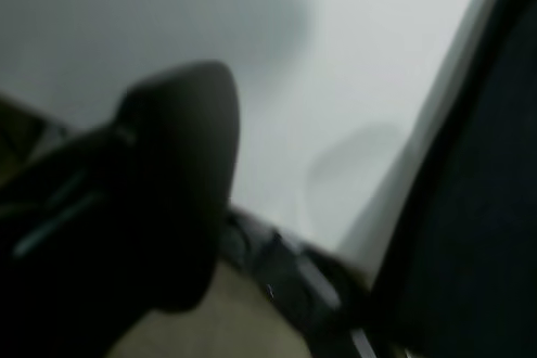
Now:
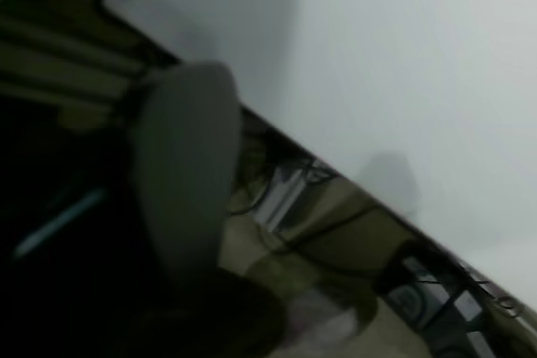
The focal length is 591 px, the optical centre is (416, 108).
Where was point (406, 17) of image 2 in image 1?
out of view
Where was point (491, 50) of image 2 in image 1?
out of view
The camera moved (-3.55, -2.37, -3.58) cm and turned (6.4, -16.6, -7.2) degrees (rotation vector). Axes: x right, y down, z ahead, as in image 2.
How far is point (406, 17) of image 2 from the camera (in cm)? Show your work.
Match in image 1: out of view, so can't triangulate
Depth ~ 25.7 cm
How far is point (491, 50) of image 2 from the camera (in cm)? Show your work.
Match in image 1: out of view, so can't triangulate
Depth ~ 24.5 cm
